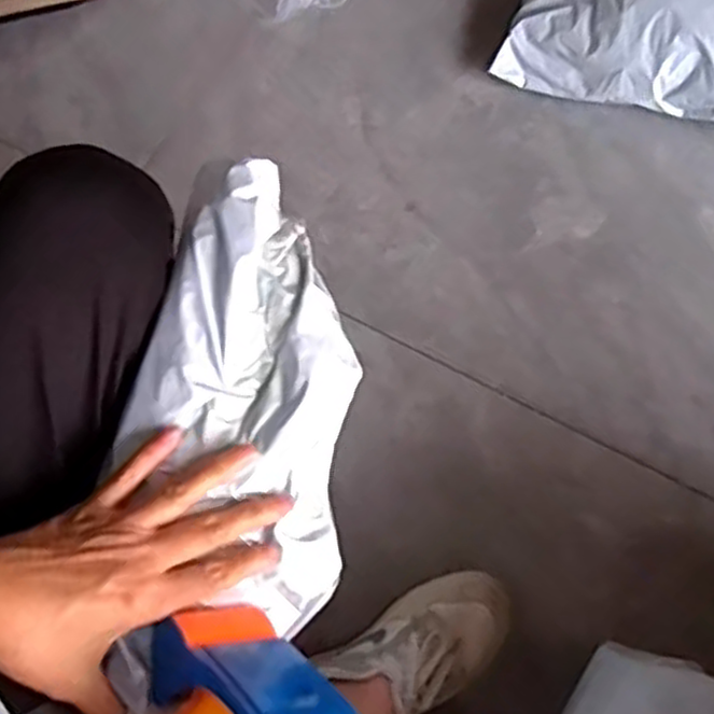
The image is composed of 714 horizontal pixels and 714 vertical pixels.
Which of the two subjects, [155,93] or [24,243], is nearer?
[24,243]

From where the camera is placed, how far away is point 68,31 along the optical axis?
924mm

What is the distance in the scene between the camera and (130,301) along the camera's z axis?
450mm

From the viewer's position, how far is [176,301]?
465mm

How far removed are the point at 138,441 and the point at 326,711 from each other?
0.565 feet

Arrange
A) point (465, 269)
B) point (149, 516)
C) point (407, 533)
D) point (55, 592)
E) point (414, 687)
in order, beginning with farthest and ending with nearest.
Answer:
point (465, 269) > point (407, 533) > point (414, 687) > point (149, 516) > point (55, 592)

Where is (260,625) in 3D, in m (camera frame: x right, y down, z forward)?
(-0.053, 0.144, 0.436)

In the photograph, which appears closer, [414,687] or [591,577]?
[414,687]

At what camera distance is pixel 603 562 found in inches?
32.79

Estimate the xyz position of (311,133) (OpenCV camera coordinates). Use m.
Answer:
(-0.053, -0.261, 0.904)

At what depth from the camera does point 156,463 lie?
1.427ft

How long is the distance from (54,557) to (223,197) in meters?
0.233

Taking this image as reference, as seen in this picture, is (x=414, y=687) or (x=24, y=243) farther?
(x=414, y=687)

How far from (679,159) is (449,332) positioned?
34.4 cm

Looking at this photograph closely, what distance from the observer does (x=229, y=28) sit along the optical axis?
0.928 meters

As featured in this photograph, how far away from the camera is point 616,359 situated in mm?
874

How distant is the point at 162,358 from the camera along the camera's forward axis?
450 millimetres

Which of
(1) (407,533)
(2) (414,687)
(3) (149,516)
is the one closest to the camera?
(3) (149,516)

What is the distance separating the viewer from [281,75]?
0.922 m

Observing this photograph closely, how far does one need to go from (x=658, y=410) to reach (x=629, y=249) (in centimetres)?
18.1

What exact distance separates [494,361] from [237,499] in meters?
0.470

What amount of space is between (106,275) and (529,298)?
0.549 meters

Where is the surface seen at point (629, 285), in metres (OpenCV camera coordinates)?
(0.301, -0.080, 0.886)
